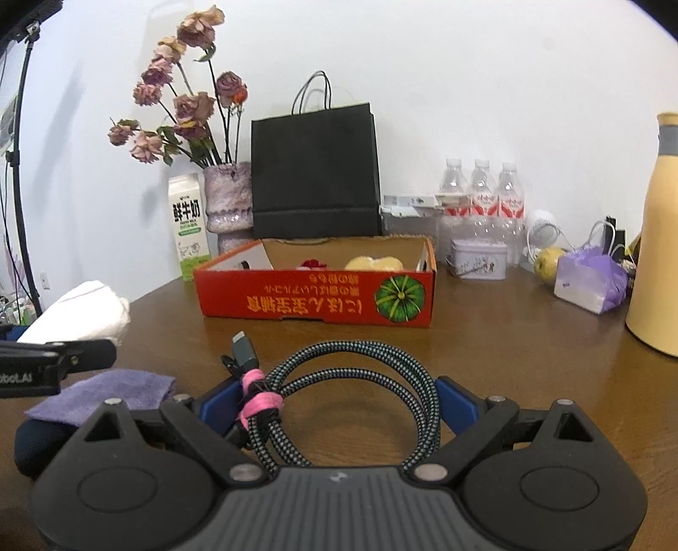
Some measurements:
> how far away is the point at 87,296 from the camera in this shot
about 6.6 inches
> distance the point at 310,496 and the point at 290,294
about 13.8 inches
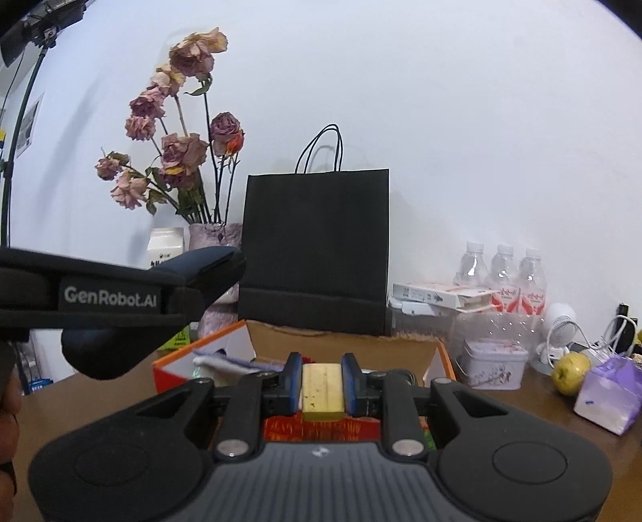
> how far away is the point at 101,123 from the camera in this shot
about 28.1 inches
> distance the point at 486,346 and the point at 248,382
about 17.2 inches
